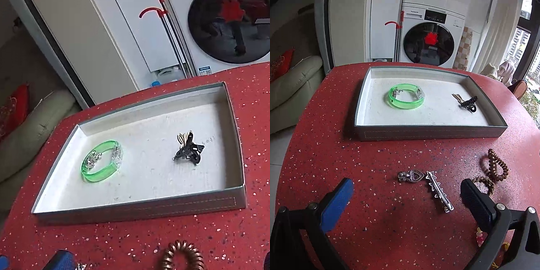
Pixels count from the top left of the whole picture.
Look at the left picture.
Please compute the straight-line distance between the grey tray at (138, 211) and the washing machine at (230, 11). 45.9in
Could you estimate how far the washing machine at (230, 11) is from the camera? 38.8in
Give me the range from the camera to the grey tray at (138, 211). 9.1in
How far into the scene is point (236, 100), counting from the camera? 13.6in
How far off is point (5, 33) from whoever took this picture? 71.3in
